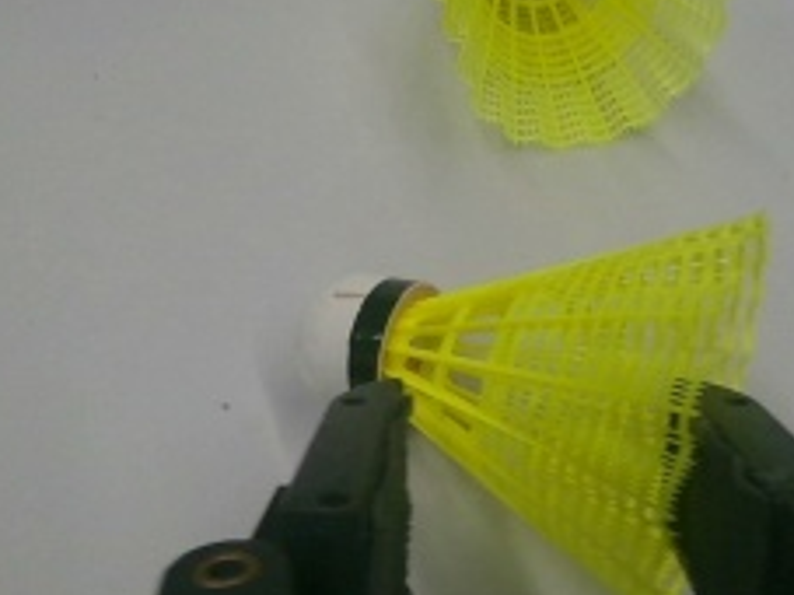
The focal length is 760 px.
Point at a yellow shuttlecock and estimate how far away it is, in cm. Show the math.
Pixel: (589, 43)
Edge pixels: (459, 59), (704, 59)
Span in the image = 704 − 459 = 245 px
Actual span ≈ 6.3 cm
Distance from the camera = focal length × actual span / span in the image = 760 × 6.3 / 245 = 19.5 cm
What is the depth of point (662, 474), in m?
0.096
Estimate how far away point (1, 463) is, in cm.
14.3
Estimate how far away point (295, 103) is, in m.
0.196
